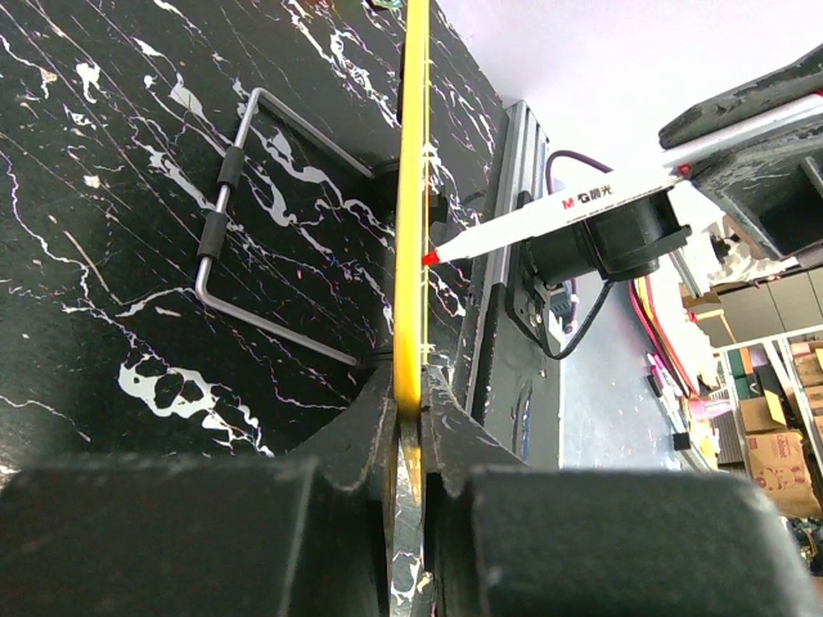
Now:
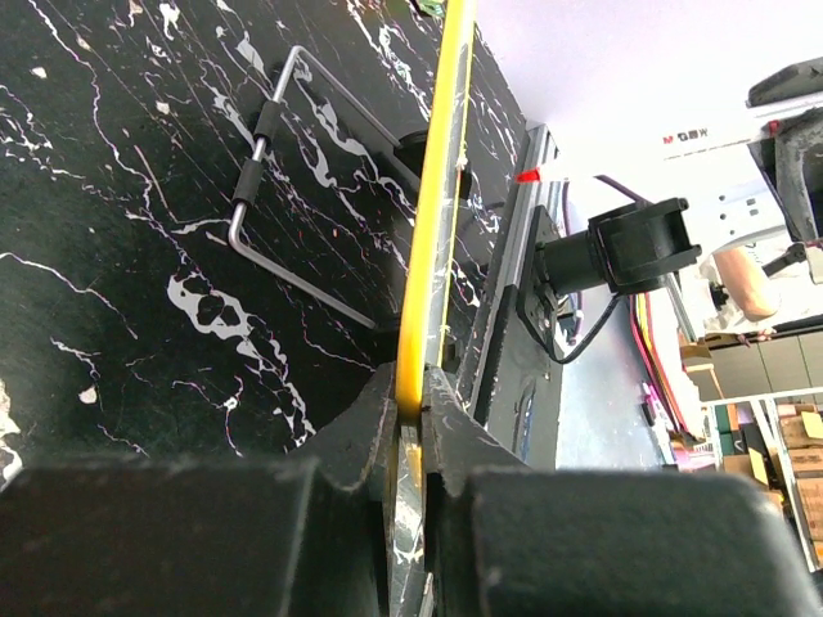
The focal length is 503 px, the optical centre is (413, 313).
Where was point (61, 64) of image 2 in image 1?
out of view
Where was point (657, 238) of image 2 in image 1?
[644, 223]
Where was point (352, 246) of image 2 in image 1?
[320, 283]
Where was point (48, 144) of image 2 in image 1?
out of view
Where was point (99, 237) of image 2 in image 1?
[35, 341]
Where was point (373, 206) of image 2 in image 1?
[339, 234]
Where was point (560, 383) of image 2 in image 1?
[558, 378]
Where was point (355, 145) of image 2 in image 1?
[314, 173]
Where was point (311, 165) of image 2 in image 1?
[266, 205]
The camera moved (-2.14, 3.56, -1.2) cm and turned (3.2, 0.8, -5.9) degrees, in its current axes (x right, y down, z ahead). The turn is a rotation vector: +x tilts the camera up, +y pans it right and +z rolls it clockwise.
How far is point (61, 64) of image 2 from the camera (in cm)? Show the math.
In image 1: out of view, so can't triangulate
Depth: about 19.8 cm
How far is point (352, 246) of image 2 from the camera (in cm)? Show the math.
In image 1: (320, 283)
Lens distortion: small
With the camera's turn undone = (320, 283) rotated by (-3.2, -0.8, 5.9) degrees = (315, 301)
Parallax in y = 301 - 246 = 55 px
Pixels from centre = 301 - 313 = -12 px
Depth = (focal length * move down - pixels from centre * move ahead) / parallax = (503 * 3.56 - (-12) * (-1.2)) / 55 = (1790.68 - 14.4) / 55 = 1776.28 / 55 = 32.3 cm
